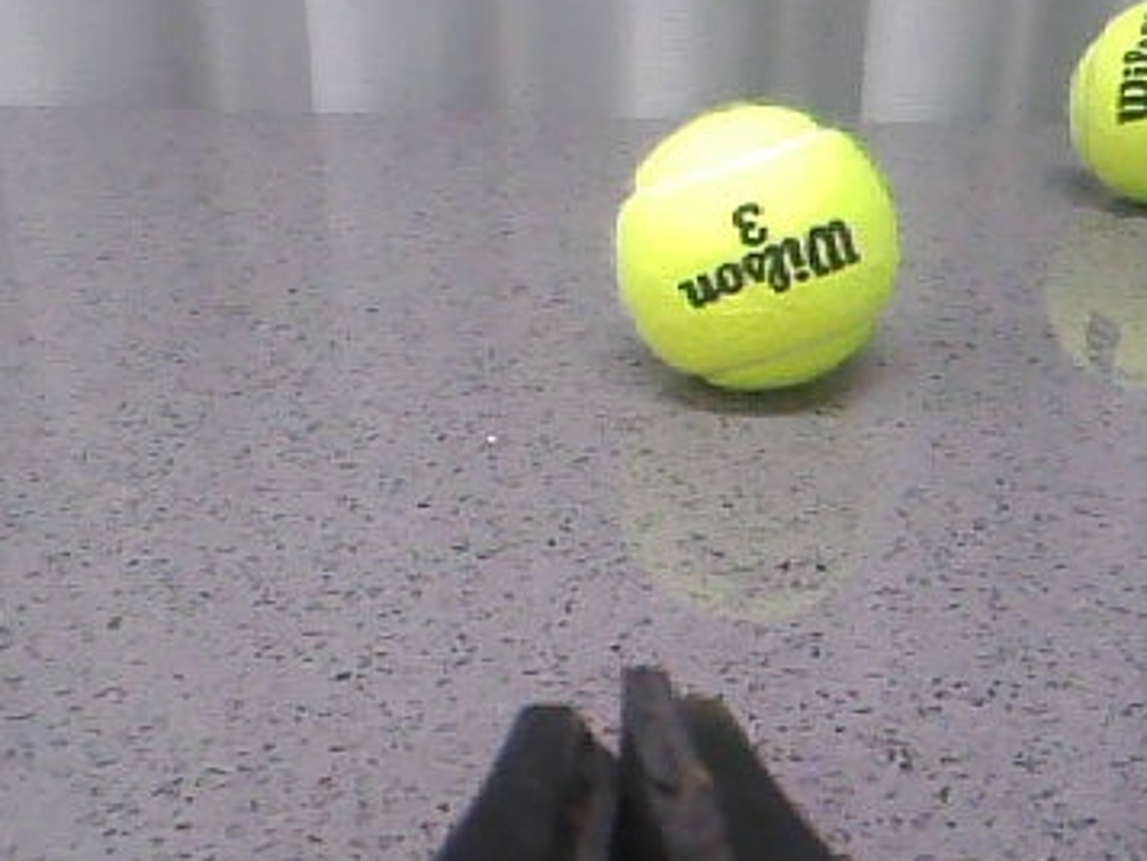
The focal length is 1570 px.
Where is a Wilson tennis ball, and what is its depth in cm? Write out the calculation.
Position in the image: (756, 216)
Endpoints: (758, 104), (758, 387)
Size in the image = 387 - 104 = 283 px
Physical size ≈ 6.6 cm
Depth = focal length · physical size / size in the image = 1570 · 6.6 / 283 = 36.6 cm
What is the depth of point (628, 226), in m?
0.37
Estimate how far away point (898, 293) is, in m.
0.45
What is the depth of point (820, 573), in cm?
30.5
